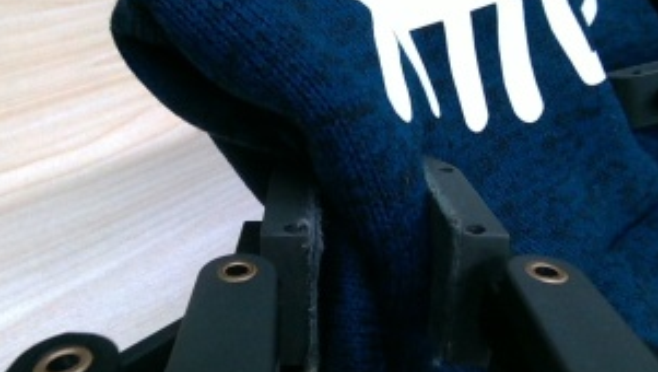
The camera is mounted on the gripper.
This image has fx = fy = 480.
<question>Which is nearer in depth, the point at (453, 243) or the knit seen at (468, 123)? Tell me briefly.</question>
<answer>The point at (453, 243) is in front.</answer>
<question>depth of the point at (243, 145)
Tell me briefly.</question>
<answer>Depth: 3.7 in.</answer>
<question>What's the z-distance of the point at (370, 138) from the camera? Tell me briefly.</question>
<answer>About 3.2 in.</answer>
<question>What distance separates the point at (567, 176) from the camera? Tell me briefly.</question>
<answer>5.6 in from the camera.</answer>
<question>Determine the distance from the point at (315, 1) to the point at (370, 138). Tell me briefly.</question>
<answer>approx 1.1 in</answer>
